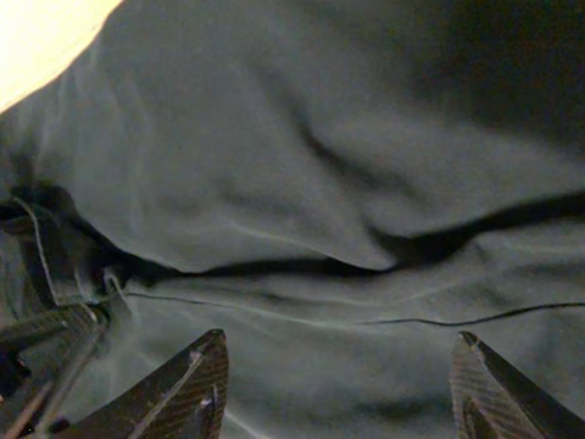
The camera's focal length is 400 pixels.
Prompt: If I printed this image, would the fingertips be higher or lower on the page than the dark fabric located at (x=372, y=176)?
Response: Lower.

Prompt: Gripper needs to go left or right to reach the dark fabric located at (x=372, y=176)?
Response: Right.

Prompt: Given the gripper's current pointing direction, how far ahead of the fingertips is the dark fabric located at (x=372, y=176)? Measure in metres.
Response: 0.103 metres.

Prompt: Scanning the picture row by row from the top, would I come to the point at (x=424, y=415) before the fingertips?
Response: No.

